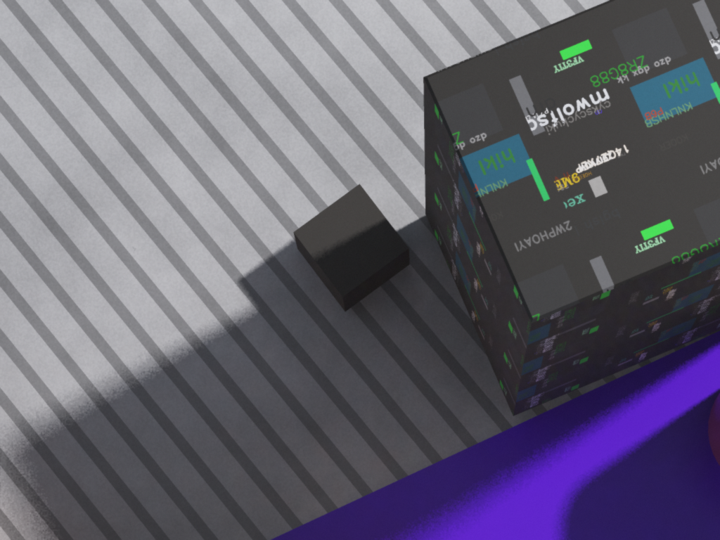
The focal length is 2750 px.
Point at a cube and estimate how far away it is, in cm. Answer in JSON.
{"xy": [352, 247], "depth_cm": 87.3}
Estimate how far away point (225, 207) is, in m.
0.903
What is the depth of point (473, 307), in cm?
86.7
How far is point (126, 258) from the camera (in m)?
0.901
